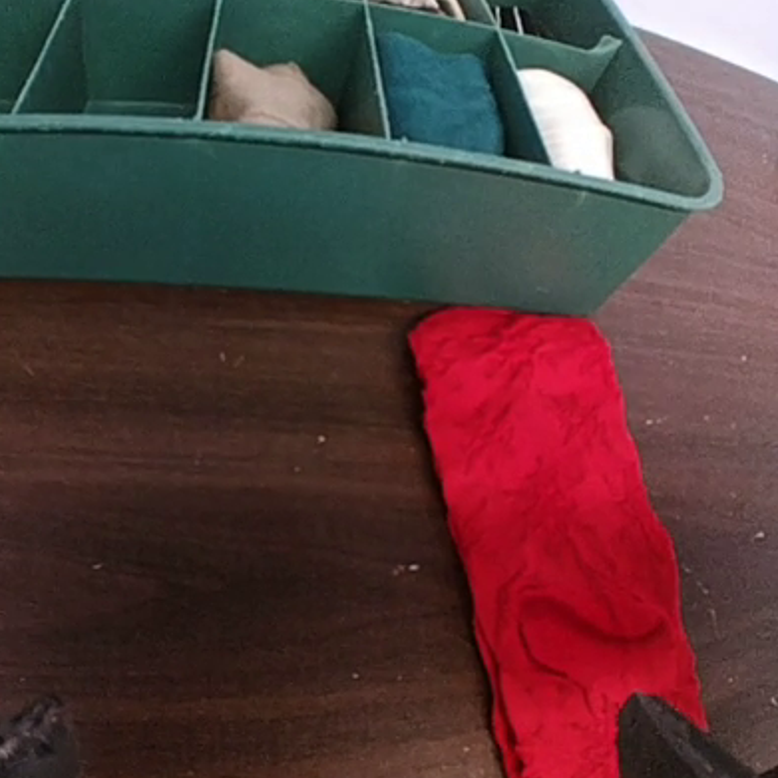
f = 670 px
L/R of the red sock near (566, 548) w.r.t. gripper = right
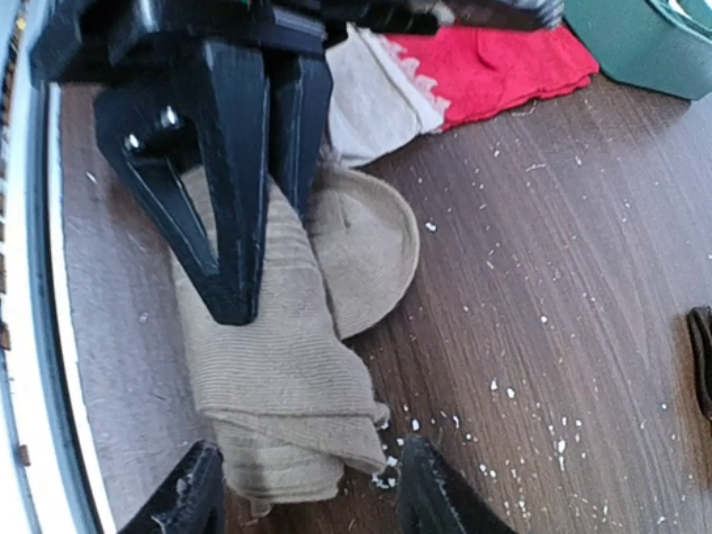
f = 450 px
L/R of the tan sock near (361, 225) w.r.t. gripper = right
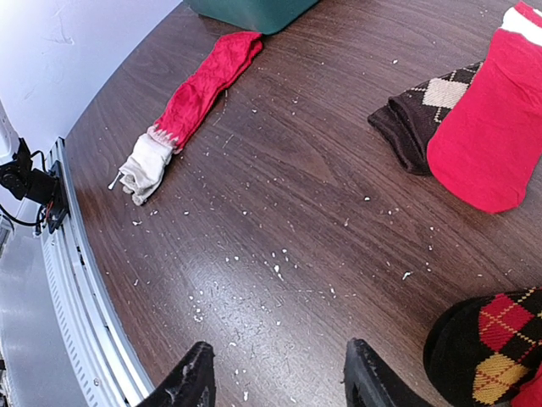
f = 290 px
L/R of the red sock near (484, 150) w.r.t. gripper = right
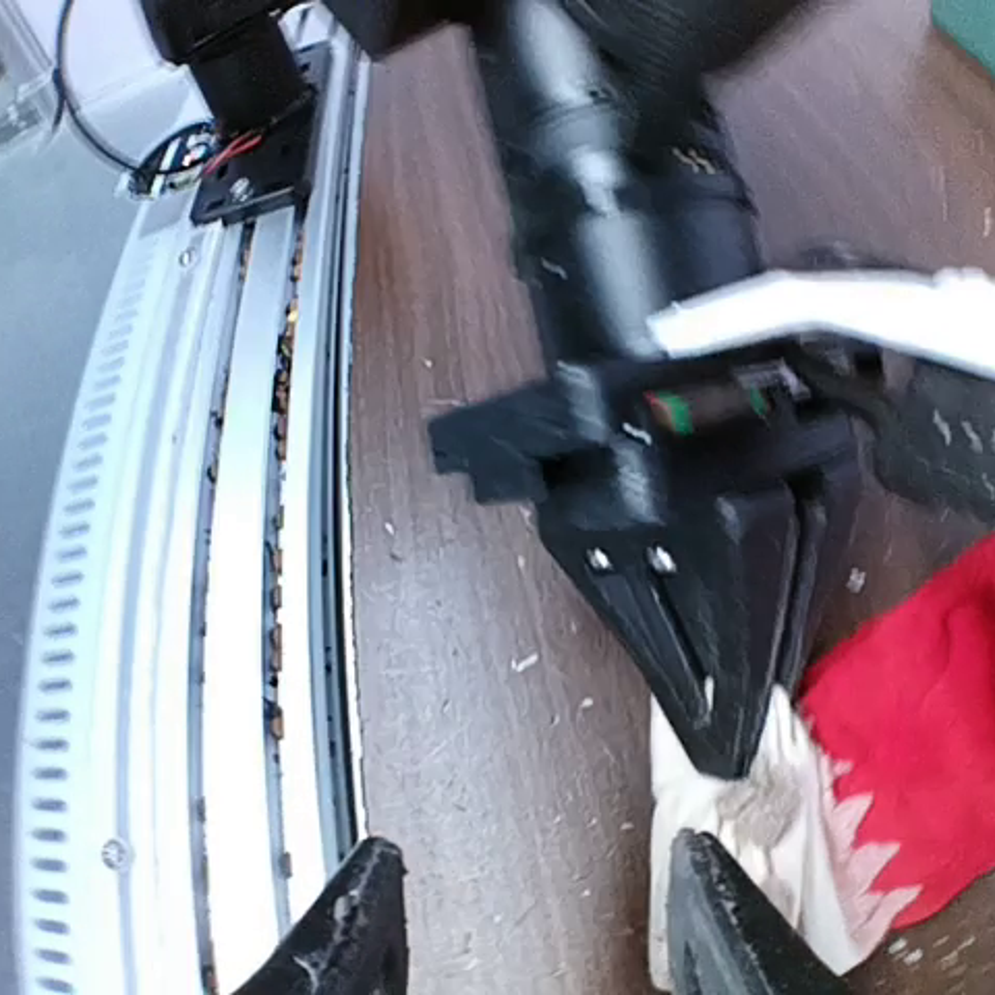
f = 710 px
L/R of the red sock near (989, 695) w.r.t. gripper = right
